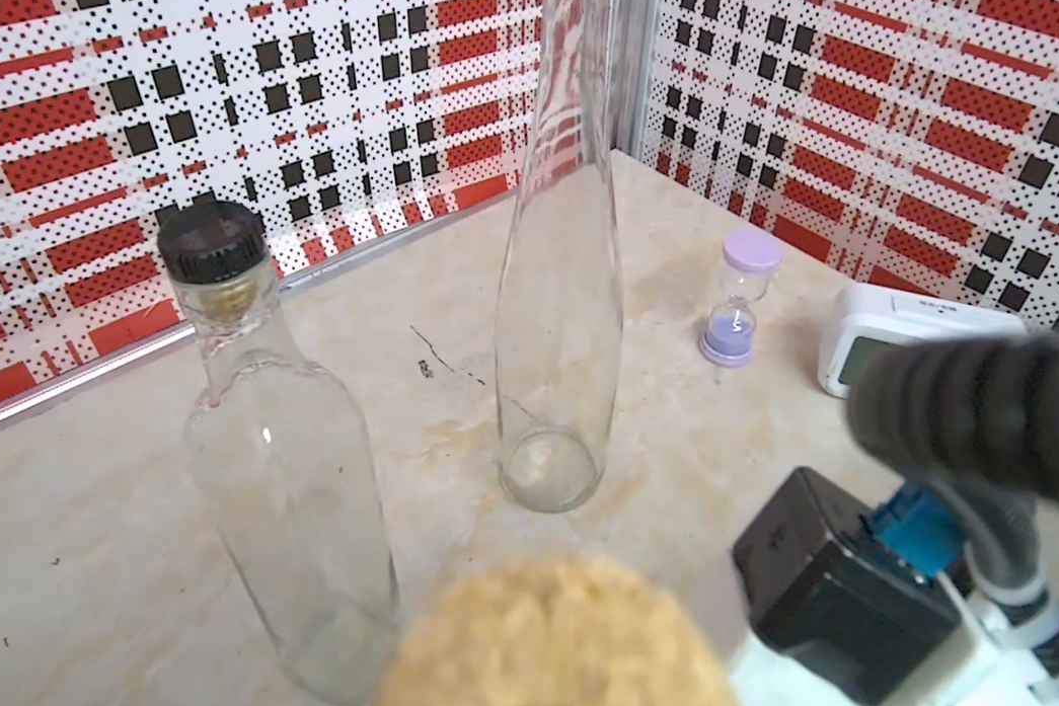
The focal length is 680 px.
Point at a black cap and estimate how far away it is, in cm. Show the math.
Location: (214, 230)
Edges: (198, 200), (225, 280)
Size in the image = sqrt((225 - 198)**2 + (280 - 200)**2) = 84 px
True size ~ 2.6 cm
Depth = focal length * true size / size in the image = 680 * 2.6 / 84 = 21.0 cm
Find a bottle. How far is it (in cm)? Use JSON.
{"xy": [275, 428], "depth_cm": 24.3}
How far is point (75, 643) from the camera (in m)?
0.39
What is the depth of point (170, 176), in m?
0.55
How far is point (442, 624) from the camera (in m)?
0.07
